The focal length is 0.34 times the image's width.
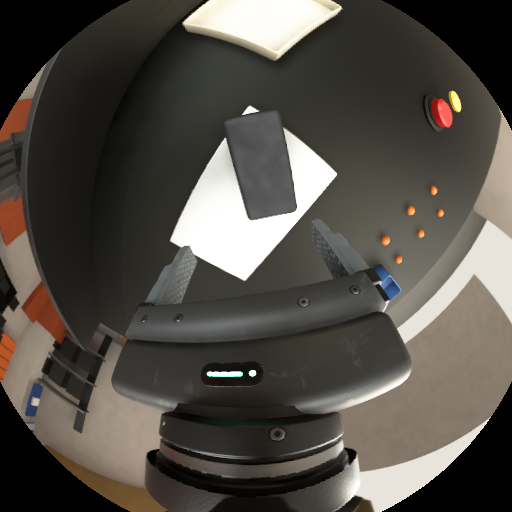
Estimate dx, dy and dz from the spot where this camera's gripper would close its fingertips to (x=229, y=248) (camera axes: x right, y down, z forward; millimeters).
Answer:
(-44, -1, 167)

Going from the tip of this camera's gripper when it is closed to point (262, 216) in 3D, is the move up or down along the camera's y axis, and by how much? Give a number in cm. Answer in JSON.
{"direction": "up", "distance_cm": 4.7}

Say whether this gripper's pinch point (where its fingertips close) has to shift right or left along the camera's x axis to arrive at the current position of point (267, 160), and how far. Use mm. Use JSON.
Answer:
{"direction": "right", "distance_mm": 21}

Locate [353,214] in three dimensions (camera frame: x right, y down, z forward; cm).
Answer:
(19.3, -8.2, 29.6)

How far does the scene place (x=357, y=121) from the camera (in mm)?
195

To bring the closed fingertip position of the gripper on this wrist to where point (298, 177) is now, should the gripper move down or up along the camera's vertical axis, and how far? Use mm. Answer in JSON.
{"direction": "up", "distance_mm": 112}

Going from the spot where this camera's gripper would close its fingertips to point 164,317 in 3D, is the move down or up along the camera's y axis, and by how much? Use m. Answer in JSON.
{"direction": "down", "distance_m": 0.040}

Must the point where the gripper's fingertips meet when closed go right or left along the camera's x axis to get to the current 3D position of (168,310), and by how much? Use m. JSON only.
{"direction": "left", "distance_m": 0.034}

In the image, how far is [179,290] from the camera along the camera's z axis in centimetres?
11.9

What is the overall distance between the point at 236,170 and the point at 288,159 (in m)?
0.07

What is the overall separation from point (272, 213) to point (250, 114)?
0.488ft

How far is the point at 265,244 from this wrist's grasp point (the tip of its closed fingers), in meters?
0.17

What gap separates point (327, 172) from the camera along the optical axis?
0.790 ft

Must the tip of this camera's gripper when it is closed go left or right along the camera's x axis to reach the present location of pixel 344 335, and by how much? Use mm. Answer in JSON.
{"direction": "right", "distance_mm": 32}

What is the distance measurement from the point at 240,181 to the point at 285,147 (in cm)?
7.9

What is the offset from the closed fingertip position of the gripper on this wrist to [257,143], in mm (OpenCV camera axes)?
(7, -136, 41)

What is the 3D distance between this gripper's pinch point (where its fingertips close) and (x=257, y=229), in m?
0.15

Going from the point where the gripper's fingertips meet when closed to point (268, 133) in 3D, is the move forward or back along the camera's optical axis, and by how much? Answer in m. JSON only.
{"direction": "forward", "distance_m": 0.034}

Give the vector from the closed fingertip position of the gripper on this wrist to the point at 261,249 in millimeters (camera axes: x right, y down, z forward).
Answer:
(16, 1, 170)

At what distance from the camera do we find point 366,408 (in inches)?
111.56
